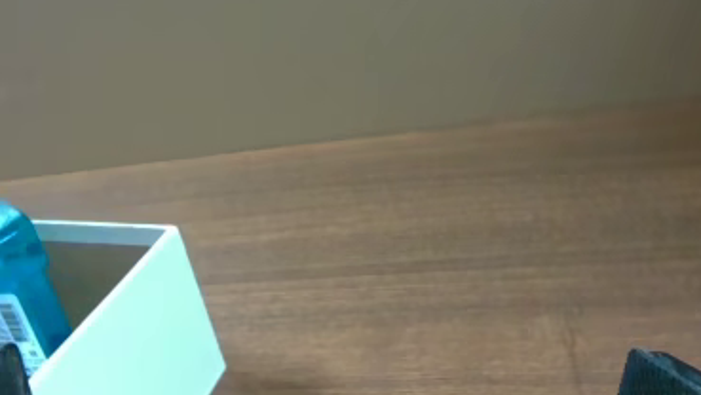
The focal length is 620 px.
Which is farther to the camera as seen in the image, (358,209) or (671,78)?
(671,78)

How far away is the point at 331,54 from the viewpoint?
59.5 centimetres

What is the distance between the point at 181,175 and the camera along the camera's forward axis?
631 mm

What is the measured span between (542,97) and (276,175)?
0.271m

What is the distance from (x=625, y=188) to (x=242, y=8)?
37.3 centimetres

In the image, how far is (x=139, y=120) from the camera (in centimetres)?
65.2

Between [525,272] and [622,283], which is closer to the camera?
[622,283]

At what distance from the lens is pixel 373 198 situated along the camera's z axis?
524 millimetres

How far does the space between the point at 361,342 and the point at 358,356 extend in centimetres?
1.1

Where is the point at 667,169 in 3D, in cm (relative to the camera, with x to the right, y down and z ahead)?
(24.9, -2.2, 48.6)

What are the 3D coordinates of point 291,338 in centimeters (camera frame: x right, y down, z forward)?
(-3.7, 8.8, 39.2)

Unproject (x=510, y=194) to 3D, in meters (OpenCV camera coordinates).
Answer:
(0.127, -0.003, 0.494)

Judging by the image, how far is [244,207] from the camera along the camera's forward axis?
0.548m

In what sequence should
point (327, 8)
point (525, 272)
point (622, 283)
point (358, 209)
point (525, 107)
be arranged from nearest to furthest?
point (622, 283) → point (525, 272) → point (358, 209) → point (327, 8) → point (525, 107)

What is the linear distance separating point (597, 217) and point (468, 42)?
217 mm

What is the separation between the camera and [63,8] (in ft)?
1.937

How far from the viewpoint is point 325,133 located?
64.3 centimetres

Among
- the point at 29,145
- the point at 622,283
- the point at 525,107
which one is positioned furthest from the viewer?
the point at 29,145

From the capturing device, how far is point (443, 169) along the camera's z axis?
547mm

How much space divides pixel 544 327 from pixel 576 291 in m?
0.038

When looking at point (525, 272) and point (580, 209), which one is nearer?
point (525, 272)

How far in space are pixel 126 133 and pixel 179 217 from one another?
0.166m

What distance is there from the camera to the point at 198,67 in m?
0.614
